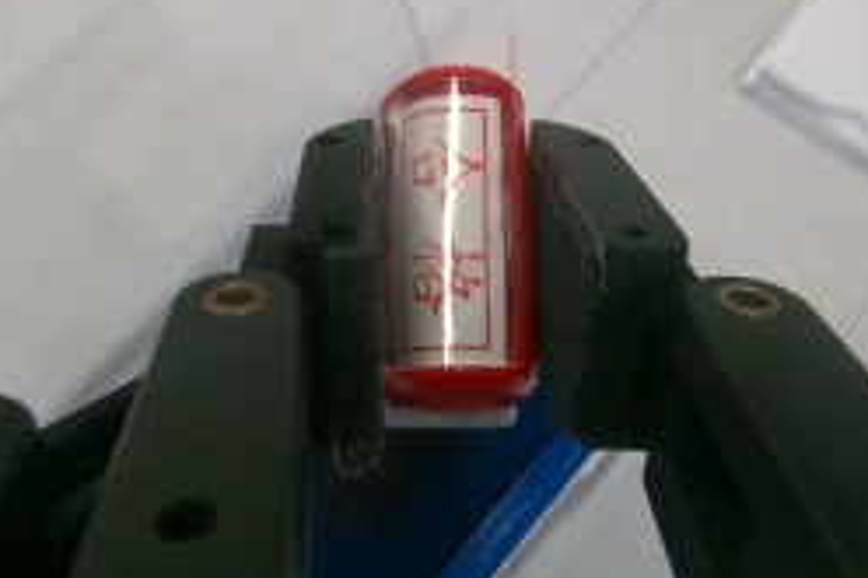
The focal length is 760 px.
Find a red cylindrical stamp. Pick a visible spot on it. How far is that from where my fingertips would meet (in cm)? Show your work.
Where the fingertips would meet: at (432, 226), depth ≈ 10.8 cm
Red cylindrical stamp: at (453, 131), depth ≈ 10.5 cm
Ahead = object depth - fingertip depth = 10.5 - 10.8 = -0.3 cm
Right of the fingertips ≈ 0.3 cm
Down from the fingertips ≈ -1.3 cm
Straight-line distance = √(ahead² + right² + down²) = √((-0.3)² + 0.3² + (-1.3)²) = 1.4 cm
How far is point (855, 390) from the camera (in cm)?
6.6
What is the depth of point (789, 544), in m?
0.06
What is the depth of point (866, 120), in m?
0.20
